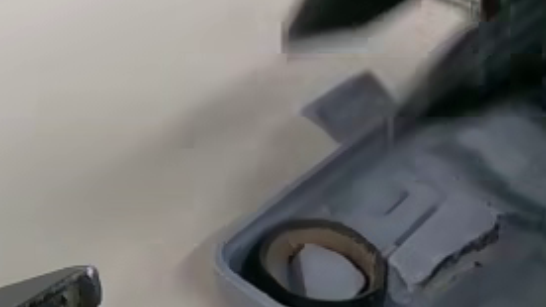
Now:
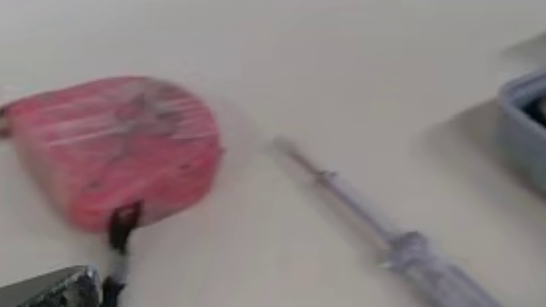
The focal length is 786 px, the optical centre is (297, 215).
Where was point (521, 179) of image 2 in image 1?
out of view
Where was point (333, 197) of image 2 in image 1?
out of view
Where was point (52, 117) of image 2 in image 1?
out of view
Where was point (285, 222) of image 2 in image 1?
out of view
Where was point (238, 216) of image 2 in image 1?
out of view
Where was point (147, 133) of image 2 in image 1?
out of view
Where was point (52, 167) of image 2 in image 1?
out of view
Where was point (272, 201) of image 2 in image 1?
out of view
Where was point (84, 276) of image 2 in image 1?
on the gripper
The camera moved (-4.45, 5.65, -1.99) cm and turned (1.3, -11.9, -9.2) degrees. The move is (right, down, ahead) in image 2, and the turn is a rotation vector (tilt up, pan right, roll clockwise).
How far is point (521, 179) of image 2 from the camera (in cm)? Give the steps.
In image 1: out of view, so can't triangulate
Depth by eye: about 25.6 cm
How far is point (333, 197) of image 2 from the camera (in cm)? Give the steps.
In image 1: out of view, so can't triangulate
Depth by eye: about 24.1 cm
